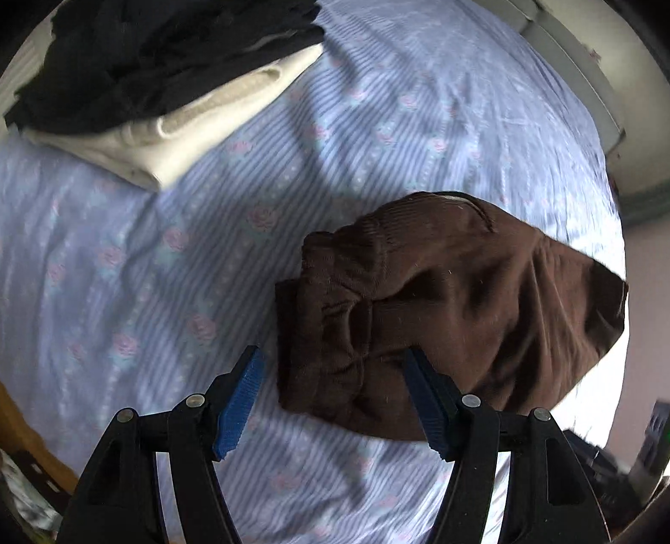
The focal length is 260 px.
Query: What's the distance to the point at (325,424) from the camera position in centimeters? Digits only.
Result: 16.5
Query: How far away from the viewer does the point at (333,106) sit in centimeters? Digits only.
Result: 21.3
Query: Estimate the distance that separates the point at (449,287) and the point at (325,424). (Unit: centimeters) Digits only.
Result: 12.8
